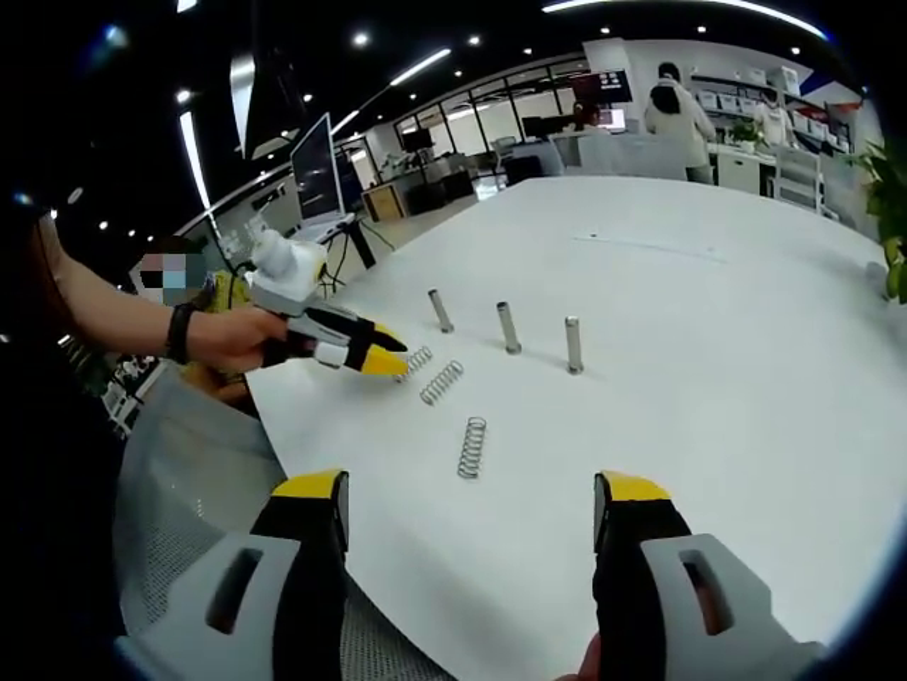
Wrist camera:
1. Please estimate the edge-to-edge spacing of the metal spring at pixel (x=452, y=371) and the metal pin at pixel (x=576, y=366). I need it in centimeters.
11.0
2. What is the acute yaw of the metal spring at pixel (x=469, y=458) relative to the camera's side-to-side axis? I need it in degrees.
78
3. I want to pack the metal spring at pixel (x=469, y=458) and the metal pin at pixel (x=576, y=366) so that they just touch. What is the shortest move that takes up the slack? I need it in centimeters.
9.1
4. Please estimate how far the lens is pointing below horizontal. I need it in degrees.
35
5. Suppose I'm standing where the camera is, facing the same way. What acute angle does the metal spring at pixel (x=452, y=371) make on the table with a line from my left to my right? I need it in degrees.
45
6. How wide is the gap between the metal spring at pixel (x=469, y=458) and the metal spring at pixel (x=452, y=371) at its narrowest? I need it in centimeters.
5.0
